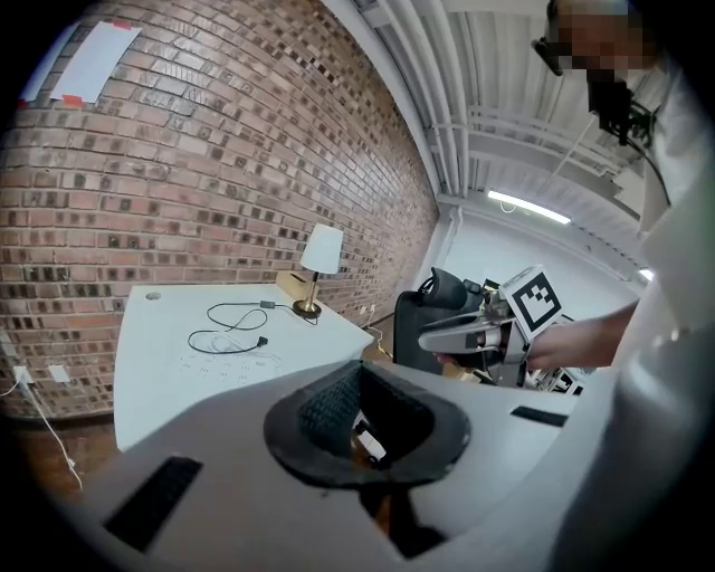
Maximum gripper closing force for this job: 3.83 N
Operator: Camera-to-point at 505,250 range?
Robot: 264.9 cm.
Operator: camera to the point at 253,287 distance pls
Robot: 74.7 cm.
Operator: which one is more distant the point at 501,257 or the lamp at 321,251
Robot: The point at 501,257.
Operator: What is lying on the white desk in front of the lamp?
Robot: A black cable
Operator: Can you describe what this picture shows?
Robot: A fisheye view of a room with a brick wall, a white desk holding a small lamp and a black cable, an office chair, and a person's arm with a device bearing a black-and-white square marker.
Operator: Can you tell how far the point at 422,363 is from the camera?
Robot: 69.6 cm.
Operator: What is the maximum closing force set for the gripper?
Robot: 3.83 N
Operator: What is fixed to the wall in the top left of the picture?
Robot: White sheets held up with red tape
